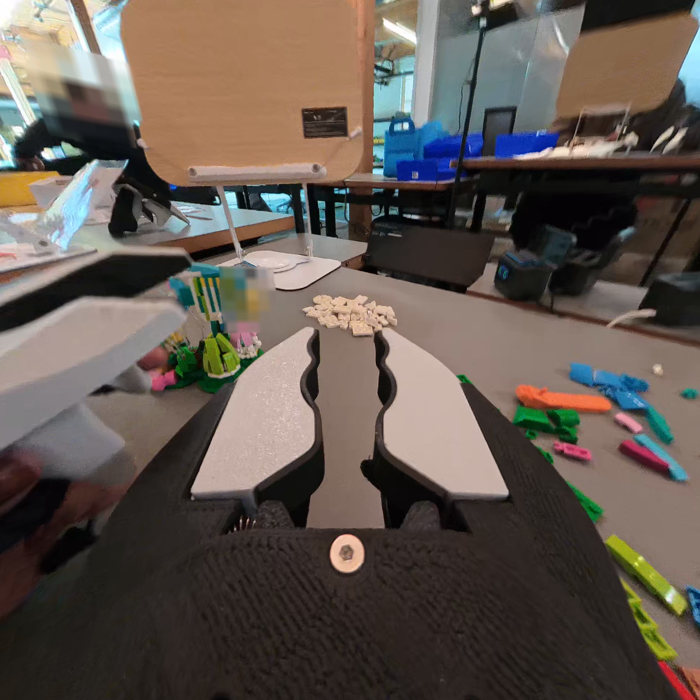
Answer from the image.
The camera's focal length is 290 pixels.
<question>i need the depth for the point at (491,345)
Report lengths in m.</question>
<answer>around 0.334 m</answer>
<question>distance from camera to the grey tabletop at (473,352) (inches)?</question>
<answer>around 12.8 in</answer>
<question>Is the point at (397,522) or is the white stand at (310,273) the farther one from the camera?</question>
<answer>the white stand at (310,273)</answer>
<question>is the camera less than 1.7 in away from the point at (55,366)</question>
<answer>no</answer>
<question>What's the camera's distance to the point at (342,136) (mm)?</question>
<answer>around 462 mm</answer>
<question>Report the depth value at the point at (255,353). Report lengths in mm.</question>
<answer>around 297 mm</answer>
